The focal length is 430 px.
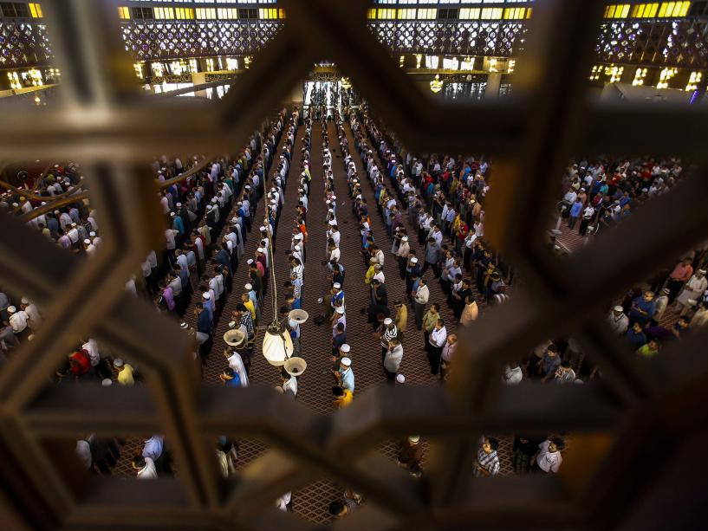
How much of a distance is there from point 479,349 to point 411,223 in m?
13.3

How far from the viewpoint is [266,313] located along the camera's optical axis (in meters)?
9.48

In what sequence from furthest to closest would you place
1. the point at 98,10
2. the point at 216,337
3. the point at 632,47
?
1. the point at 632,47
2. the point at 216,337
3. the point at 98,10

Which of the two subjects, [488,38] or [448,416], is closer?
[448,416]

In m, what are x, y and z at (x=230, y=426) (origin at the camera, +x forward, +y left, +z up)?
(1.10, 0.32, -0.42)

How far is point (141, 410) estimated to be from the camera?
1077mm

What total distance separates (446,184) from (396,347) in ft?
32.8

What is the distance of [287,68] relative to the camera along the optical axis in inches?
30.5

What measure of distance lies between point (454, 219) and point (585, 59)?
12.2m

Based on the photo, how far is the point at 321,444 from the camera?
3.80 feet

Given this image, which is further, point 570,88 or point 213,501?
point 213,501

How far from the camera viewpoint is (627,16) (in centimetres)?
2279

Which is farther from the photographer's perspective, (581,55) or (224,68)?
(224,68)

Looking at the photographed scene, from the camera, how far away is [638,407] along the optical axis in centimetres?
107

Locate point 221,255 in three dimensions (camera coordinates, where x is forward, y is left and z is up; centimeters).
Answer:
(976, 308, 22)

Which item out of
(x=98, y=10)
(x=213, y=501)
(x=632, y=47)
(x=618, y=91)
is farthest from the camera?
(x=618, y=91)

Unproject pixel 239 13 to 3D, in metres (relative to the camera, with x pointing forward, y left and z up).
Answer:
(28.96, 7.91, 17.37)

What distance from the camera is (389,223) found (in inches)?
512

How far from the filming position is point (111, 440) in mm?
5907

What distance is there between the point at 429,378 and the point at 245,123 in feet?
24.6

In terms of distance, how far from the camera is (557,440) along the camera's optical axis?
5.73 meters

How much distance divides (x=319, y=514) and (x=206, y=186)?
11.5 meters

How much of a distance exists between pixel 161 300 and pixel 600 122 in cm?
854
